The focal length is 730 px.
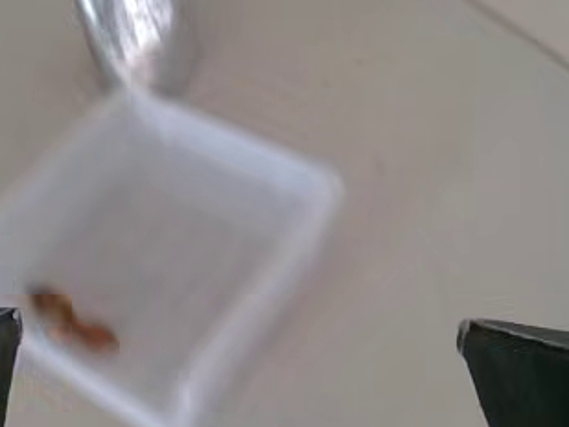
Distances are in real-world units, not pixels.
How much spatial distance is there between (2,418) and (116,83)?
0.273m

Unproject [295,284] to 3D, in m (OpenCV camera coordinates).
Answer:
(0.004, 0.027, 0.281)

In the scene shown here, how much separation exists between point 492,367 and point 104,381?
0.182 m

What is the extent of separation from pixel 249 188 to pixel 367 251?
0.053 m

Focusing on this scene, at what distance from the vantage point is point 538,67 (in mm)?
361

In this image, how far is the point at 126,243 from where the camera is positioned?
0.296 m

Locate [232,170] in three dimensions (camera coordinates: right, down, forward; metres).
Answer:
(-0.021, -0.017, 0.295)

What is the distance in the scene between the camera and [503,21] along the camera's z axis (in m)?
0.382

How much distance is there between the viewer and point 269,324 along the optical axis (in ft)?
0.888

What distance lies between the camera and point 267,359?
0.264m

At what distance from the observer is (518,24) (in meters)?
0.379

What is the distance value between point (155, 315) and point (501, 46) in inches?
8.44

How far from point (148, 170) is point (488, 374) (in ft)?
0.771

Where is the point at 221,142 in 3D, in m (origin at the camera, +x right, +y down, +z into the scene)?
(-0.025, -0.027, 0.287)

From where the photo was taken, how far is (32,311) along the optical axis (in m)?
0.269

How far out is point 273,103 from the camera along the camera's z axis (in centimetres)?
34.7

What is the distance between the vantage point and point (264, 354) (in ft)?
0.872
